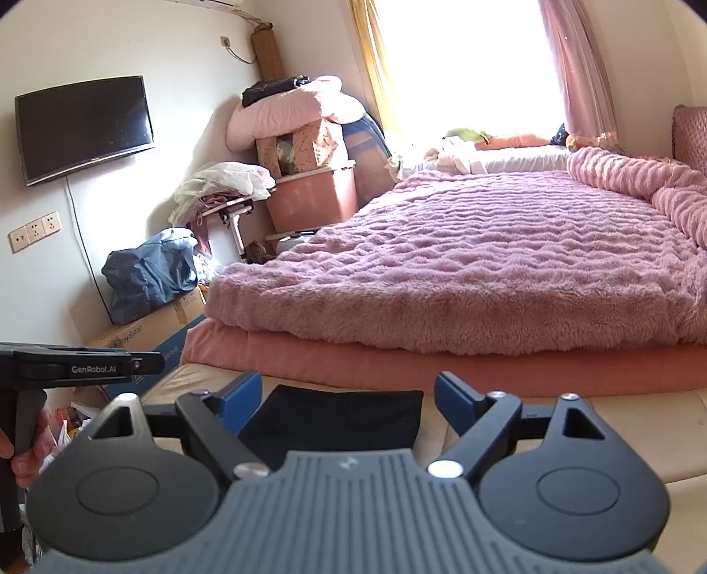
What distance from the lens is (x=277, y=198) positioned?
2002 millimetres

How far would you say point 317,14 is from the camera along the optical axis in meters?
1.765

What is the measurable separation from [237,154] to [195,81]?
57.9 cm

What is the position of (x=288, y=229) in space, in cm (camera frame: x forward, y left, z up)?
(209.3, 41.4, 43.2)

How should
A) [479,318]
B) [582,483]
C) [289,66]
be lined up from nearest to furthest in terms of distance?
[582,483]
[479,318]
[289,66]

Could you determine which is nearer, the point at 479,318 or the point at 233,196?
the point at 479,318

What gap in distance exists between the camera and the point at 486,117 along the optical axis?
6.434 feet

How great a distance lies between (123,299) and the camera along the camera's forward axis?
3.631 ft

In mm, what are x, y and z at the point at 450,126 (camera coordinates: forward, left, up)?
(2066, -704, 1211)

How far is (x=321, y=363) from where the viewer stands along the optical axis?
56.2 centimetres

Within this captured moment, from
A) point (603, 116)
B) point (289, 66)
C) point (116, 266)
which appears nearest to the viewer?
point (116, 266)

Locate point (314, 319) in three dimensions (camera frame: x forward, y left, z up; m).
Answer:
(0.577, 0.065, -0.041)

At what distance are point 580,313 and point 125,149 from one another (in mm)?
1710

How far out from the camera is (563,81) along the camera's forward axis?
4.594 ft

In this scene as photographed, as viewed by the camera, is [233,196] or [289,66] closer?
[233,196]

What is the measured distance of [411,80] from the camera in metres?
1.954

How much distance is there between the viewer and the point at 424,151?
6.851 ft

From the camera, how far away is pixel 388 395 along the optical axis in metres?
0.402

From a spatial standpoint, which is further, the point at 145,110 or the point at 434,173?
the point at 434,173

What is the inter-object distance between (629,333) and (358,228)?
954mm

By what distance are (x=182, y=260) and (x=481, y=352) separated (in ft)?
4.296

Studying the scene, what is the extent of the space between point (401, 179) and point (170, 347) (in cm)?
164.8

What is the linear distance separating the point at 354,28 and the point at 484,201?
1675mm
